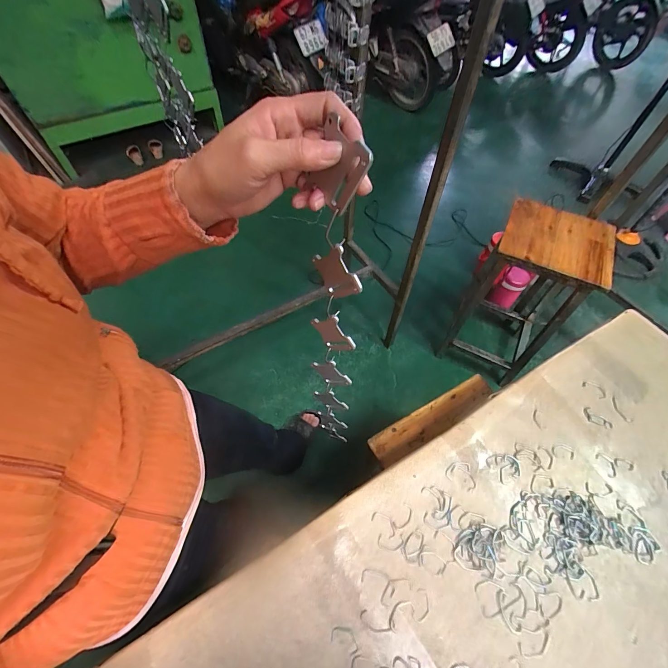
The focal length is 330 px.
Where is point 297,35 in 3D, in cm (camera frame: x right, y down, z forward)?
(-22.4, -186.1, 205.0)

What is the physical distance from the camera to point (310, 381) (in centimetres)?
142.0

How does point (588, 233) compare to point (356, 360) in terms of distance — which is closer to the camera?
point (588, 233)

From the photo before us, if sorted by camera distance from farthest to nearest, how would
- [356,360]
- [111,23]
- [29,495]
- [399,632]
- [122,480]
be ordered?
1. [111,23]
2. [356,360]
3. [399,632]
4. [122,480]
5. [29,495]

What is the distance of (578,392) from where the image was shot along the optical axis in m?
0.532

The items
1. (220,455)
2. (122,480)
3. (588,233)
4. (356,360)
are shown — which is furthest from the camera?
(356,360)

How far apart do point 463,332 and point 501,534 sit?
1.414m

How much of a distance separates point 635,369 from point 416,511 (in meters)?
0.465

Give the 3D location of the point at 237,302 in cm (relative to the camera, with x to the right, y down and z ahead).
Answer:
(-50.3, -16.2, 172.0)

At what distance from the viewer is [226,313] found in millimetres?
1711

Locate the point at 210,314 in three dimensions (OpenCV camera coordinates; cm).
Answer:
(-63.3, -9.9, 168.8)

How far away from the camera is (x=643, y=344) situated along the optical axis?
0.591 meters

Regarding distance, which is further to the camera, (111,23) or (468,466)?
(111,23)

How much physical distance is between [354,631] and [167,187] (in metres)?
0.468

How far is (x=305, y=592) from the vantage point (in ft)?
1.227

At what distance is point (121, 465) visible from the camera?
0.859 feet

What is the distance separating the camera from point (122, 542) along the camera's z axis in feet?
1.014

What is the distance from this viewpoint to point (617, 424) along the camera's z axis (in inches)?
19.69

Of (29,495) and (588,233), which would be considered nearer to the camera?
(29,495)

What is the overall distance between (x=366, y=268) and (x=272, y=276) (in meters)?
0.610

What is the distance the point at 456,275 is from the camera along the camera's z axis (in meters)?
1.834

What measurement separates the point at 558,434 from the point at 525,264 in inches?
26.23

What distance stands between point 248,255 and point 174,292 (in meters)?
0.412
